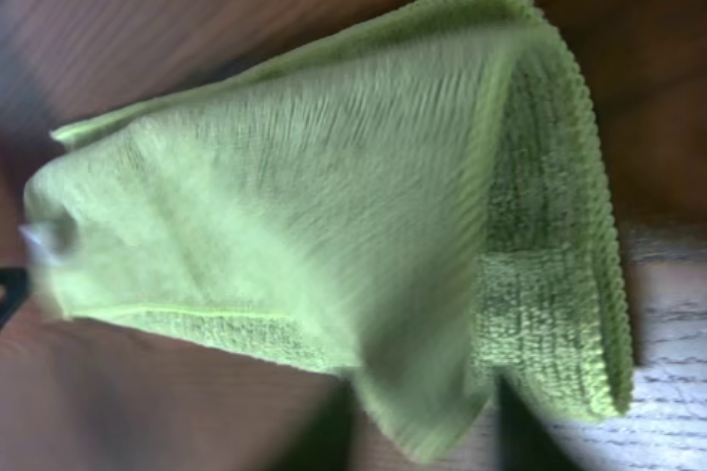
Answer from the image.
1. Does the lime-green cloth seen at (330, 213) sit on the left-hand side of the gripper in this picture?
yes
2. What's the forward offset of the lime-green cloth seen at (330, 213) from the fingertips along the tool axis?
0.047 meters or so.
